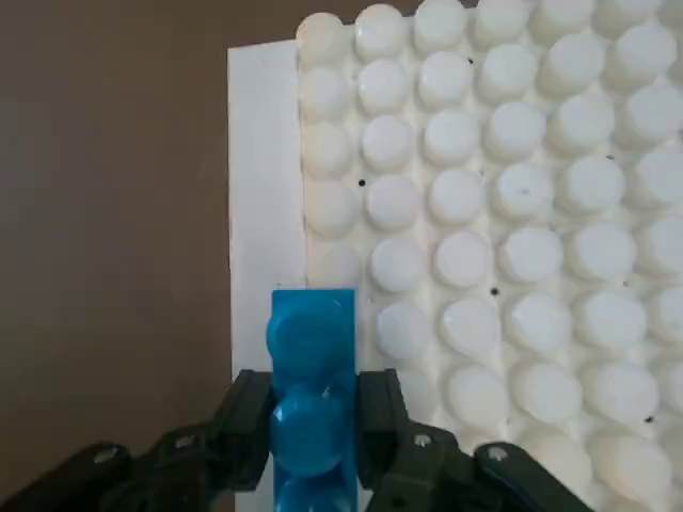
- What's the camera's distance to the outermost studs located at <392, 202>? Reply in plain English.
- The distance between the lens and the outermost studs located at <392, 202> is 204 millimetres.
- Ranking the surface at <605, 326> and the blue block located at <312, 363> by distance from the camera, which comes out farther? Reply in plain English.
- In this photo, of the surface at <605, 326> and the blue block located at <312, 363>, the more distant one is the surface at <605, 326>.
- Determine whether the surface at <565, 153> or the surface at <287, 192> is closer to the camera. Reply in plain English.
- When the surface at <565, 153> and the surface at <287, 192> are compared by distance to the camera, the closer is the surface at <565, 153>.
- Distance of the outermost studs located at <392, 202> relative to the blue block located at <312, 363>? Reply in plain English.
- In the real scene, the blue block located at <312, 363> and the outermost studs located at <392, 202> are separated by 104 millimetres, point to point.
- What is the distance between the camera and the surface at <590, 114>? Reply in plain English.
- The range from the camera to the surface at <590, 114> is 196 millimetres.
- How long would a straight line from the surface at <590, 114> to the surface at <423, 98> be? Reply in plain English.
- The Euclidean distance from the surface at <590, 114> to the surface at <423, 98> measures 80 millimetres.
- what depth is the surface at <502, 132> at
Reply in plain English.
- From the lens, the surface at <502, 132> is about 200 millimetres away.
- what depth is the surface at <423, 98> at
Reply in plain English.
- Seen from the camera, the surface at <423, 98> lies at a depth of 212 millimetres.
